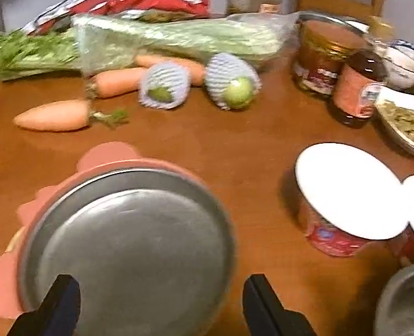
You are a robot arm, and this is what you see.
The straight-line distance between the pink plate seen at (107,157) and the surface at (411,101) is 504 millimeters.
The Euclidean distance from the surface at (252,64) to the surface at (212,148) measures 173 millimeters.
The segment joining the surface at (375,138) and the surface at (50,221) has a length of 417 millimeters.
The distance from the camera to the pink plate seen at (107,157) is 253 millimeters.
The depth at the surface at (348,259) is 281 millimeters.
The front-to-back separation from the surface at (192,136) back to the surface at (411,101) is 128 millimeters.
In the real scene, the surface at (192,136) and the surface at (348,259) are separated by 204 millimeters, point to point.
